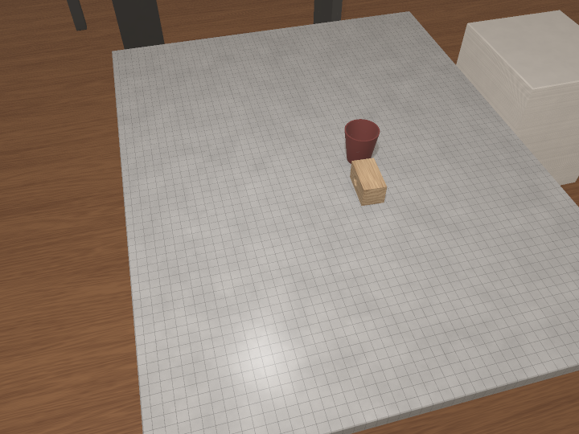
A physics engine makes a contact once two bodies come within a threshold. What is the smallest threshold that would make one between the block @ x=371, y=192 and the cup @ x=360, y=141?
21 millimetres
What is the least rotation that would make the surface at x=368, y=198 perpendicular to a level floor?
0°
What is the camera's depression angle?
48°
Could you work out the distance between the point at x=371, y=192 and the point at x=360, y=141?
118 millimetres
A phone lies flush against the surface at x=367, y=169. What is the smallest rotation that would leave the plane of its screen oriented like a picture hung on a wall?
90°
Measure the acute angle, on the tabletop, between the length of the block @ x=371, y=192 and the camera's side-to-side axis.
79°
